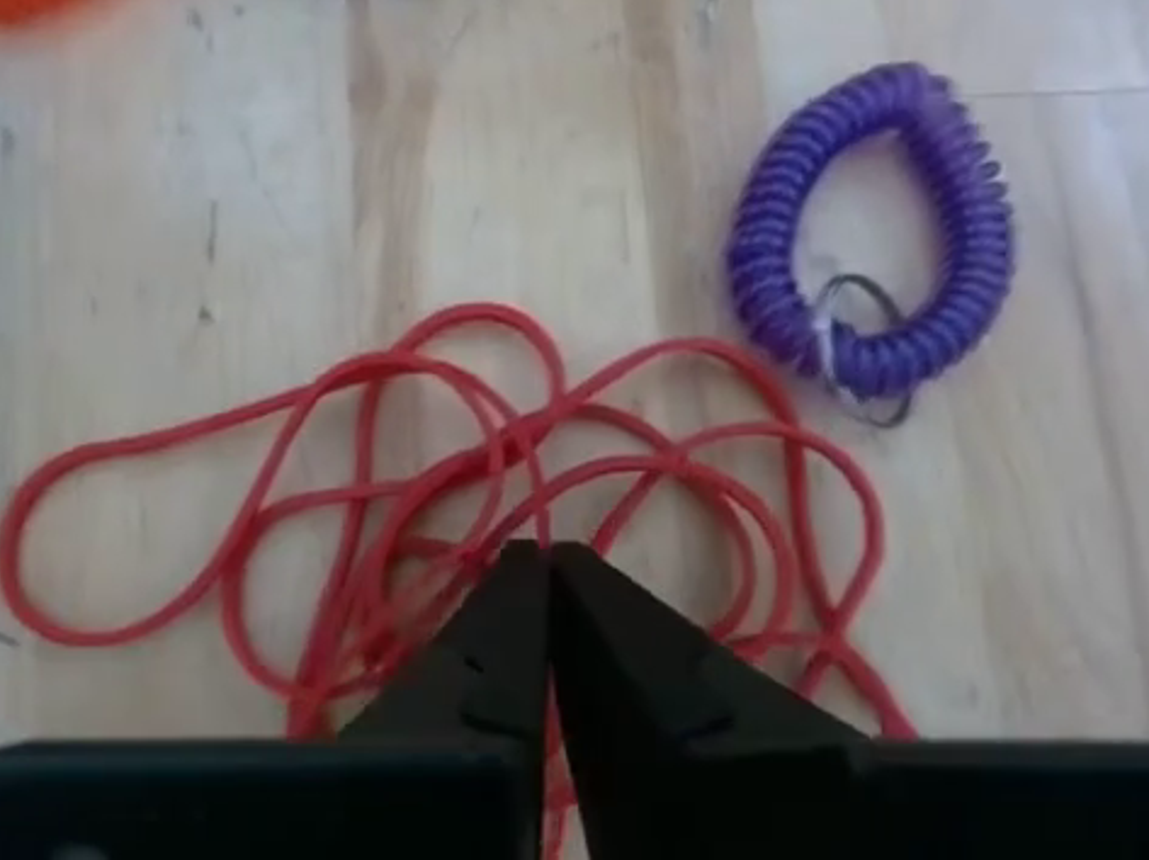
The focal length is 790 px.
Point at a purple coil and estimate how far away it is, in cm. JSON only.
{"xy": [895, 98], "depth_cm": 13.2}
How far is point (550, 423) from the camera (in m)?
0.125
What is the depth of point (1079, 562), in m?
0.127
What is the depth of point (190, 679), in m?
0.116
